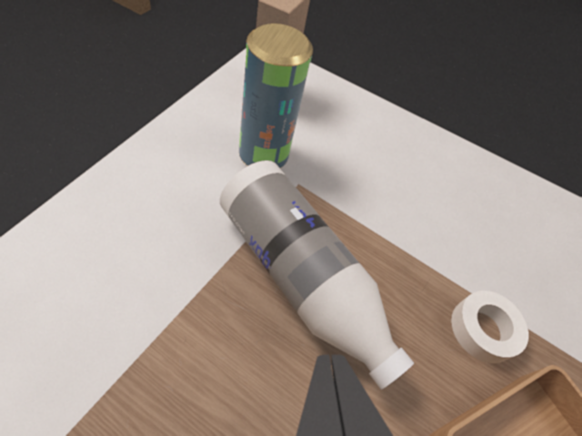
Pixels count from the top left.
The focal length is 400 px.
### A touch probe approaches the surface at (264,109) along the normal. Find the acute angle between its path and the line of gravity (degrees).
90

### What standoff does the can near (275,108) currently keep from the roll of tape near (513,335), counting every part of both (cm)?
21.3

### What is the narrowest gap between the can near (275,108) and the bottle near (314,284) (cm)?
2.7

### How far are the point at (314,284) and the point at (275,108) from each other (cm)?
15.4

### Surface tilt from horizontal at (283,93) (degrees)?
90

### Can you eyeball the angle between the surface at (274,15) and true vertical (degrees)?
0

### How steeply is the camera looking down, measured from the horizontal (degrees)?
54

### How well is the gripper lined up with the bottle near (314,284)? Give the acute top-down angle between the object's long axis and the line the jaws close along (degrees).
54

